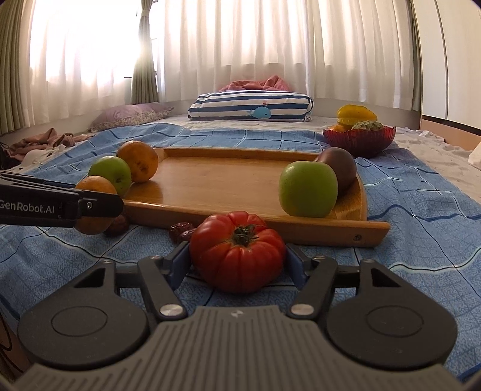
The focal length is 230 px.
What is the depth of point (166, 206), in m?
0.21
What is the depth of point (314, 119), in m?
1.31
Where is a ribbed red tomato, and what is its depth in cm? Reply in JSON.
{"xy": [237, 251], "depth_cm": 12.0}
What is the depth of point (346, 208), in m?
0.22
